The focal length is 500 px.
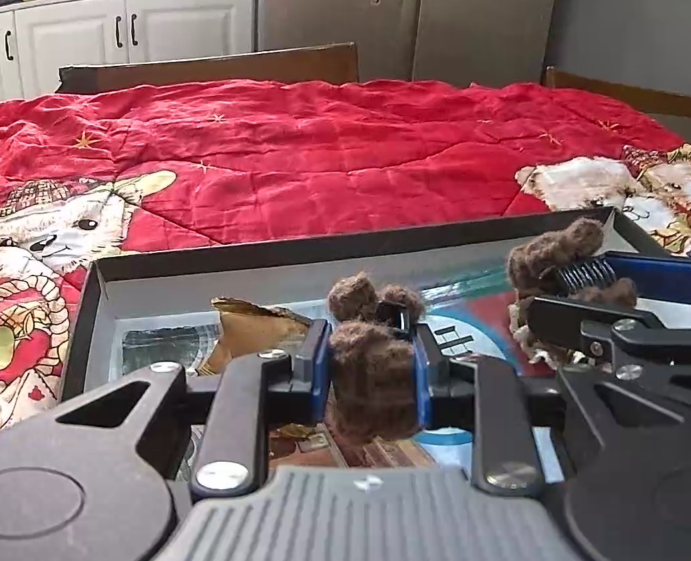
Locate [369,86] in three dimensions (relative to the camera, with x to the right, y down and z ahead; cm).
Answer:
(2.7, -23.0, 56.0)

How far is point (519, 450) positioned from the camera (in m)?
0.069

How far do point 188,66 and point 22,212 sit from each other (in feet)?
1.431

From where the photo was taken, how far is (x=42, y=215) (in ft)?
1.041

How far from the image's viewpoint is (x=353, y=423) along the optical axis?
140mm

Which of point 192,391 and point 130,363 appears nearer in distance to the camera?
point 192,391

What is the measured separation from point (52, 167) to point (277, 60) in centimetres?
41.4

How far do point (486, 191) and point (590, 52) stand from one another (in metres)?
1.260

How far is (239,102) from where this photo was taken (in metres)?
0.487

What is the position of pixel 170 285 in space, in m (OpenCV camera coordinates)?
(-0.088, 0.004, 0.240)

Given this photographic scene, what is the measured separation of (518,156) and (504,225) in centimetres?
19.6

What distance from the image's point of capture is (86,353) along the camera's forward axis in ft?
0.641

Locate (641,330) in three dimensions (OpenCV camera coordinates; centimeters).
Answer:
(8.8, 1.8, 13.0)

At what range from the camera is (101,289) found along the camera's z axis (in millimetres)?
226

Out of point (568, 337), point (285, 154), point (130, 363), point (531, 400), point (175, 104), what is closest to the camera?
point (531, 400)

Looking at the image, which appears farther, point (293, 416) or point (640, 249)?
point (640, 249)

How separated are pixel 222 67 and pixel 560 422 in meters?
0.703

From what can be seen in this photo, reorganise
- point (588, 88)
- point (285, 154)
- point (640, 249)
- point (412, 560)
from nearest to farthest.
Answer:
1. point (412, 560)
2. point (640, 249)
3. point (285, 154)
4. point (588, 88)

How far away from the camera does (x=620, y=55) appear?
115.9 cm

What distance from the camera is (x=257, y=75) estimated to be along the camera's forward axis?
0.676m

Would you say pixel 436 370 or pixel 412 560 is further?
pixel 436 370

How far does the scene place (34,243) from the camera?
0.957 feet

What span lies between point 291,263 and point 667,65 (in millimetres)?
1264
